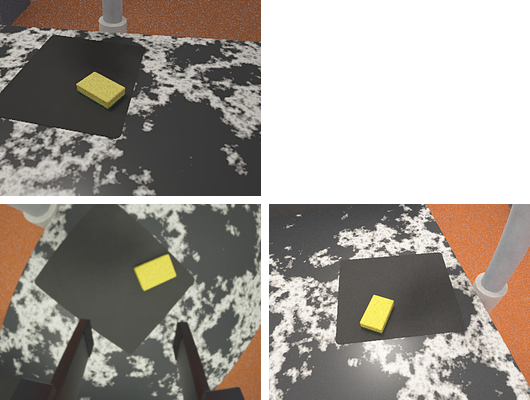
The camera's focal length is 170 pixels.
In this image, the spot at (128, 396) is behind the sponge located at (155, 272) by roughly 11 centimeters.
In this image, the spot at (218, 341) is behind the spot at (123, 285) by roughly 10 centimeters.
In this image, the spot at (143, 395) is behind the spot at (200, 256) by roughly 9 centimeters.
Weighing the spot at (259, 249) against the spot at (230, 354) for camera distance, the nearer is the spot at (259, 249).
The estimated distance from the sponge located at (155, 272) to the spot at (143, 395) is 40 centimeters.
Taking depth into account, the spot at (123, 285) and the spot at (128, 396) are 36 centimeters apart.
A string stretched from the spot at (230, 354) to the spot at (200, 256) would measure 39 centimeters.
